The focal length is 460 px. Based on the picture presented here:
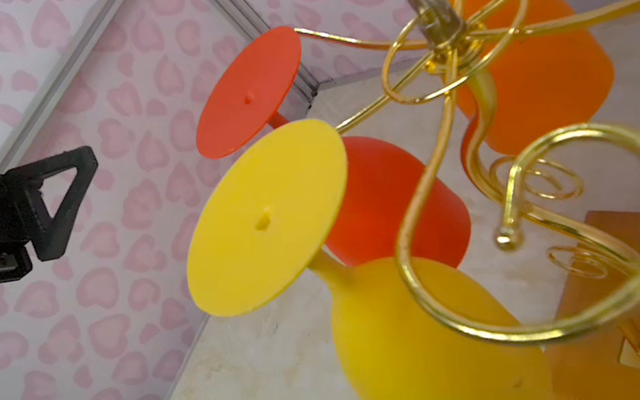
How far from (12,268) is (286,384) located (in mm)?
387

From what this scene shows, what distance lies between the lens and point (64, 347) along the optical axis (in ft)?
2.231

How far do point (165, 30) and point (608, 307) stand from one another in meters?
0.812

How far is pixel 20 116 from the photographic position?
0.624 m

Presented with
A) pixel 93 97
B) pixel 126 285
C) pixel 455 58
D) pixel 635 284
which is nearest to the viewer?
pixel 635 284

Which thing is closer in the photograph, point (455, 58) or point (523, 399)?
point (455, 58)

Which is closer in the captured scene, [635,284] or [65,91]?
[635,284]

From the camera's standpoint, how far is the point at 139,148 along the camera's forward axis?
0.754 m

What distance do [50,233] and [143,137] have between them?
51.2cm

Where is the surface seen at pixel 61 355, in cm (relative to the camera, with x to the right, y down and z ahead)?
(-41.9, 23.7, 67.8)

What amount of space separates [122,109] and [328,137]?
676mm

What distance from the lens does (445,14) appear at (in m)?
0.180

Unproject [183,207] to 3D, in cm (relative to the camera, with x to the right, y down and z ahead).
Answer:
(-25.3, 1.4, 81.4)

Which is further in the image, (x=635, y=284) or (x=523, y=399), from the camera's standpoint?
(x=523, y=399)

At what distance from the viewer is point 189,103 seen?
814 millimetres

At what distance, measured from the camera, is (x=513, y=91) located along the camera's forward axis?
306 millimetres

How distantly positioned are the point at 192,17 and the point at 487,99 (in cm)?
72.0

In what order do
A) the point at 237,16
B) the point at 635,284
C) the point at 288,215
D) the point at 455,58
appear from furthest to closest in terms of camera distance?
the point at 237,16
the point at 455,58
the point at 288,215
the point at 635,284

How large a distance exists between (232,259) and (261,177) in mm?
33

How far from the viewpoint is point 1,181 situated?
283mm

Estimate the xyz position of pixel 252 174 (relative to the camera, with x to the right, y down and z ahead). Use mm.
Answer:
(-28, -9, 182)

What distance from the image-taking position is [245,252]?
16.0cm

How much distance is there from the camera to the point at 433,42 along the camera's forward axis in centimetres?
18.8
